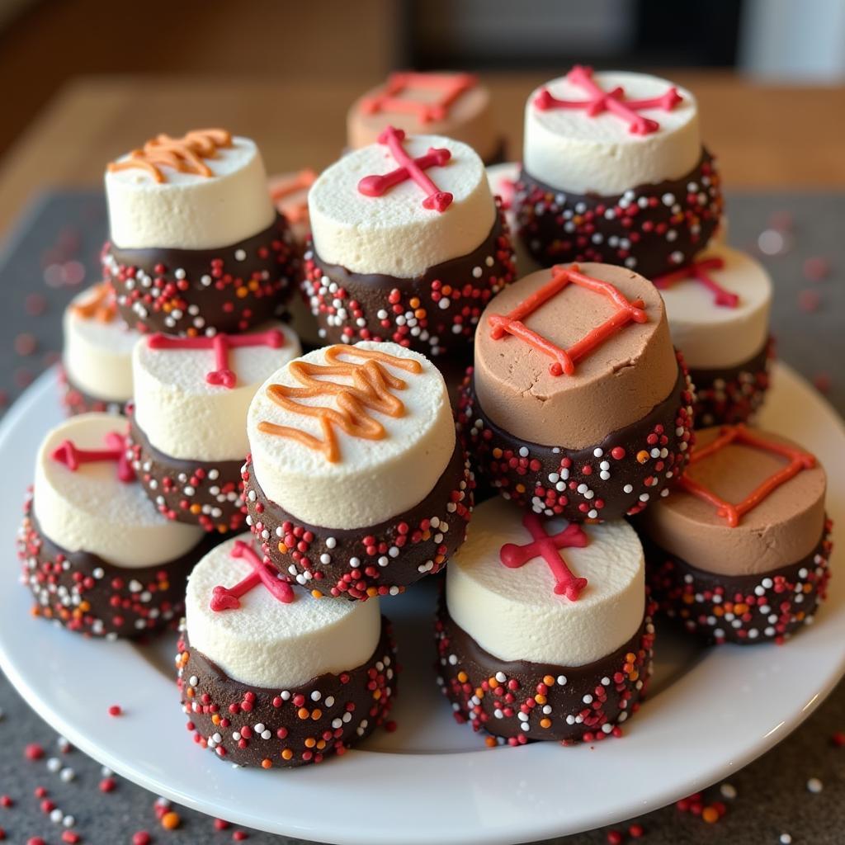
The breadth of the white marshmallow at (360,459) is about 3.0 cm.
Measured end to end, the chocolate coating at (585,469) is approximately 3.3 cm.
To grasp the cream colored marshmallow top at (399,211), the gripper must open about 2.9 cm.
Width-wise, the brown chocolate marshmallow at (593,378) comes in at 3.1 cm.
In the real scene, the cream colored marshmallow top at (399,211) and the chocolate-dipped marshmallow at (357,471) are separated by 4.9 cm, point to point.
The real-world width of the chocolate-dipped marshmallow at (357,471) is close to 3.2 cm.
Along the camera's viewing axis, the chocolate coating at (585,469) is 26.8 cm out.
